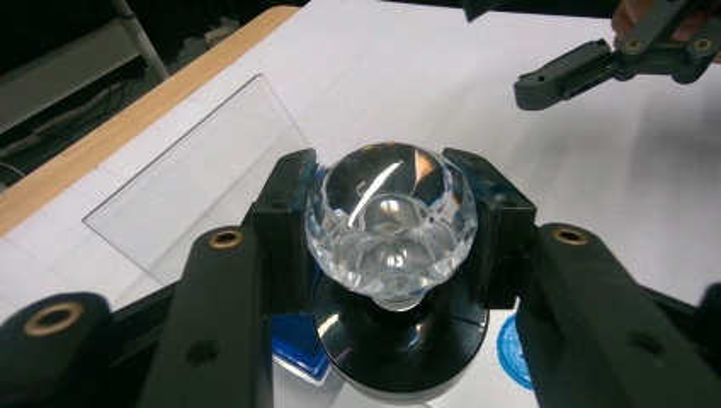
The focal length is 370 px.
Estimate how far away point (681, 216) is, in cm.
23.9
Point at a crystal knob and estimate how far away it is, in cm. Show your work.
Pixel: (391, 223)
Opposite edges: (321, 177), (461, 261)
Apparent size = √((461 − 321)² + (261 − 177)²) = 163 px
True size ≈ 4.0 cm
Depth = focal length × true size ÷ apparent size = 370 × 4.0 ÷ 163 = 9.1 cm
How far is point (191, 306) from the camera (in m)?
0.060
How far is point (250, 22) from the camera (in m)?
0.566
